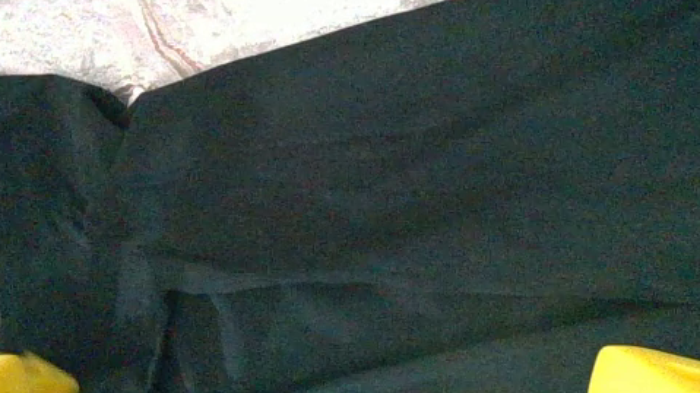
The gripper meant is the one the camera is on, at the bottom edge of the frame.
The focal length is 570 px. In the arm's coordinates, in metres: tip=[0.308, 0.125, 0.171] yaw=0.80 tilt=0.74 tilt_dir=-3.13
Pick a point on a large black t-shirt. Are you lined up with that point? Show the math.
Large black t-shirt: pixel (420, 177)
Spot straight below the gripper: (519, 269)
Error right in the image ≈ -0.038 m
Error up in the image ≈ 0.037 m
Image right, in the arm's axes = (cos(yaw), sin(yaw)) = (cos(0.80), sin(0.80)) = (0.697, 0.717)
Image up, in the arm's axes = (-sin(yaw), cos(yaw)) = (-0.717, 0.697)
Move = error right * image right + error up * image up = -0.038 * (0.697, 0.717) + 0.037 * (-0.717, 0.697) = (-0.053, -0.001) m
Goal = tip + move = (0.308, 0.125) + (-0.053, -0.001) = (0.255, 0.124) m
Length of the move = sqrt((-0.053)^2 + (-0.001)^2) = 0.053 m
Lined up (within 0.02 m)? 0.053 >= 0.02, so no
